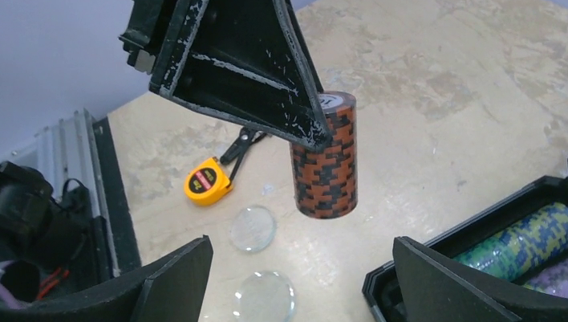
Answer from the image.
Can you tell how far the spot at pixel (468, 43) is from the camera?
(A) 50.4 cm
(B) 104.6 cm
(A)
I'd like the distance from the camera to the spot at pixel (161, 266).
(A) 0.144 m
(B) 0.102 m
(B)
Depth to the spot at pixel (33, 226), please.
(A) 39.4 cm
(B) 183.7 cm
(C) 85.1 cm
(A)
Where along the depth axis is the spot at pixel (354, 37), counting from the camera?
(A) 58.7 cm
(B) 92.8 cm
(A)
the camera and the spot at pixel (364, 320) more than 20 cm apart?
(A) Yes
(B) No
(A)
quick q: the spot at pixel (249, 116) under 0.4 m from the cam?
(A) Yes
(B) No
(A)
